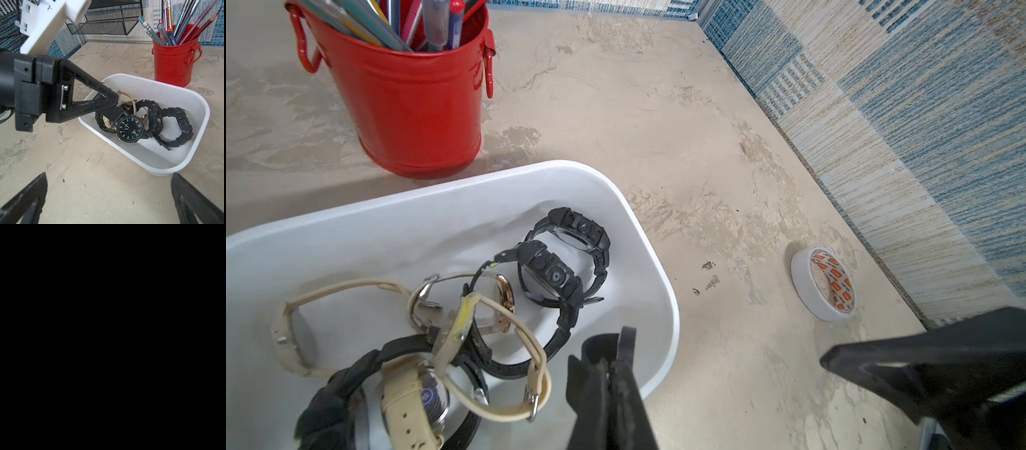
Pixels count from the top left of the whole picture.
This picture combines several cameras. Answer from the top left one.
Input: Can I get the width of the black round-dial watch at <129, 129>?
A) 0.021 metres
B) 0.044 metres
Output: B)
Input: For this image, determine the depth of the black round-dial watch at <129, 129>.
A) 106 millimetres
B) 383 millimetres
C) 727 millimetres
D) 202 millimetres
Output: D)
